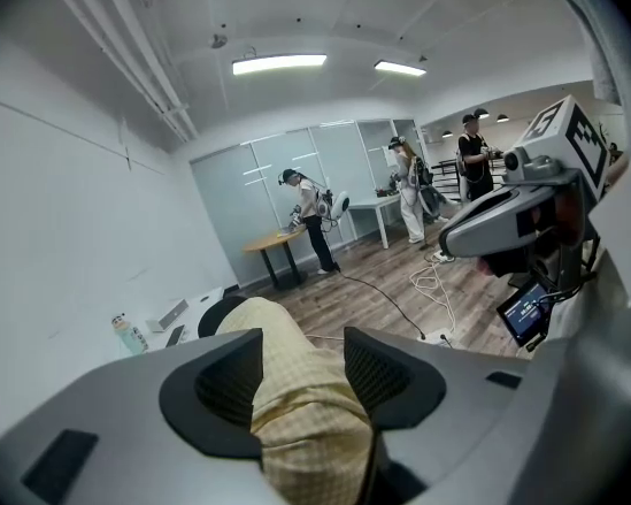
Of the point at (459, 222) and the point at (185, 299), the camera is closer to the point at (459, 222).
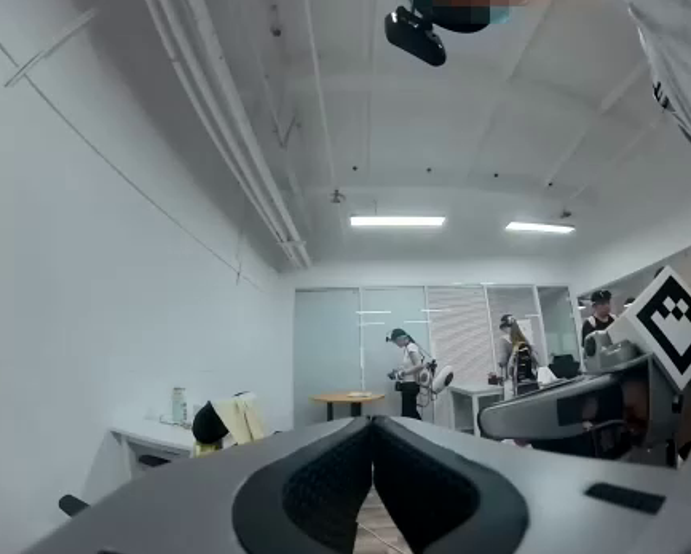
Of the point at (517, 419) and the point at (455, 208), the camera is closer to the point at (517, 419).
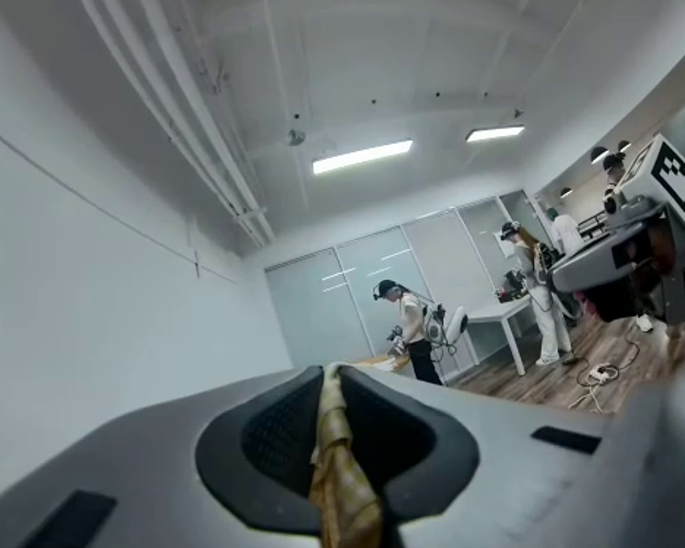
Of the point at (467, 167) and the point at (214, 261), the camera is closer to the point at (214, 261).
